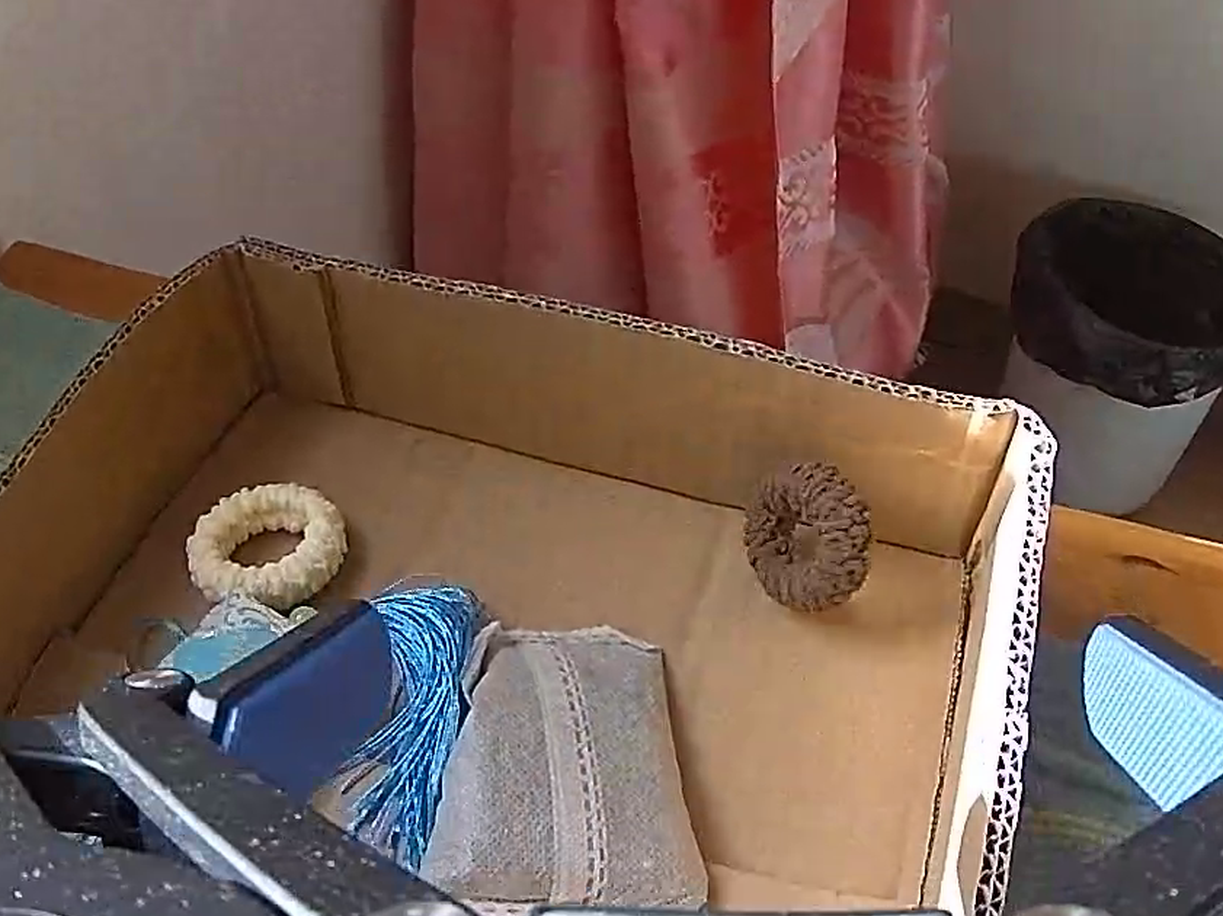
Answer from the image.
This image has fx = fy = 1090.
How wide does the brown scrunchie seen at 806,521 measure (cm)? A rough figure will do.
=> Somewhere near 4 cm.
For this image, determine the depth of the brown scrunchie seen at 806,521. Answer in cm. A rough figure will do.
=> 30 cm, roughly.
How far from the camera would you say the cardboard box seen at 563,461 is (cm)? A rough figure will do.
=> Looks like 33 cm.
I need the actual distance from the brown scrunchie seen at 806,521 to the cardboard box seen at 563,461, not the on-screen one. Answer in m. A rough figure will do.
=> It's about 0.08 m.
